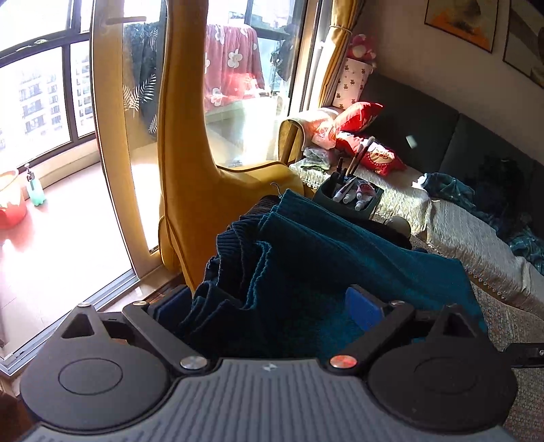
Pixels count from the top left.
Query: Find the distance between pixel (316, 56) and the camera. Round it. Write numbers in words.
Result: one hundred twenty-five centimetres
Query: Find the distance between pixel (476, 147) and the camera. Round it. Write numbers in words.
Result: one hundred five centimetres
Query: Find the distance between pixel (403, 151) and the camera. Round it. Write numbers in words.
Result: one hundred thirty-two centimetres
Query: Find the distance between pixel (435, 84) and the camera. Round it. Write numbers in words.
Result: one hundred eighteen centimetres
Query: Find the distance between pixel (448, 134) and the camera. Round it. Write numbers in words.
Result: one hundred fifteen centimetres
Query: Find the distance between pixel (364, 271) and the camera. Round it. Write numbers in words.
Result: seventeen centimetres
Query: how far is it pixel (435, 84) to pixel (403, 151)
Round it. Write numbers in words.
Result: fifty-four centimetres
